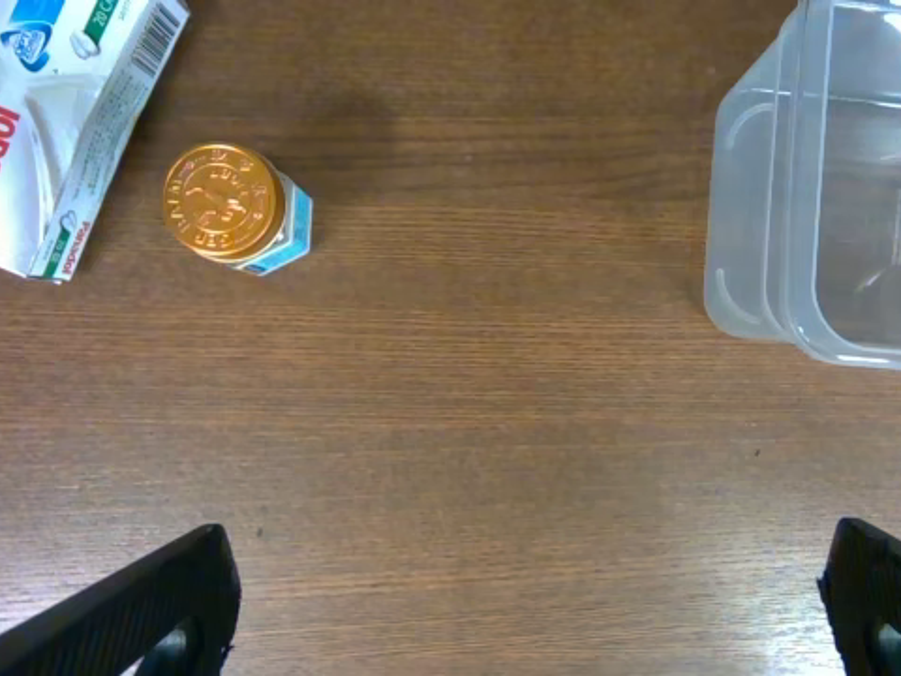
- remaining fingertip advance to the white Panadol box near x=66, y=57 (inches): 6.7
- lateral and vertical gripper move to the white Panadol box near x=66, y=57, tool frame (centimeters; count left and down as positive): +17.1, -6.8
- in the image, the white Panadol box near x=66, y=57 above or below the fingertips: above
